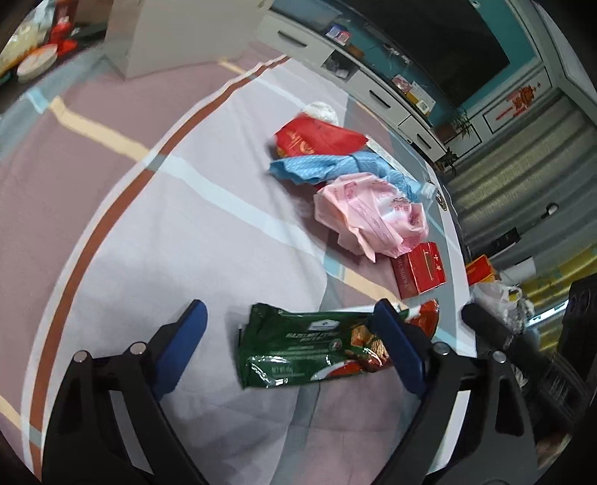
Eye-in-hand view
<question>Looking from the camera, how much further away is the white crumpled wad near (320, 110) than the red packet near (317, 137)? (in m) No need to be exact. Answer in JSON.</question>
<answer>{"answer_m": 0.06}</answer>
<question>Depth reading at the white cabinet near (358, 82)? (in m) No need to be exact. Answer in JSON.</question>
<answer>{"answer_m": 1.42}</answer>
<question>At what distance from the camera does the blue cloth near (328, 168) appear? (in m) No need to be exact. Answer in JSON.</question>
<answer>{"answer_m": 0.16}</answer>
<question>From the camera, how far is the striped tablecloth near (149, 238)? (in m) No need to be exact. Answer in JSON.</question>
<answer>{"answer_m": 0.11}</answer>
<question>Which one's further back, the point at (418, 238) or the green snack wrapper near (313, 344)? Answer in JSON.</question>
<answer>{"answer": "point at (418, 238)"}</answer>
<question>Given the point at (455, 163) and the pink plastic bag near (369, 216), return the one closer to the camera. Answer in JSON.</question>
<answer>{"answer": "pink plastic bag near (369, 216)"}</answer>
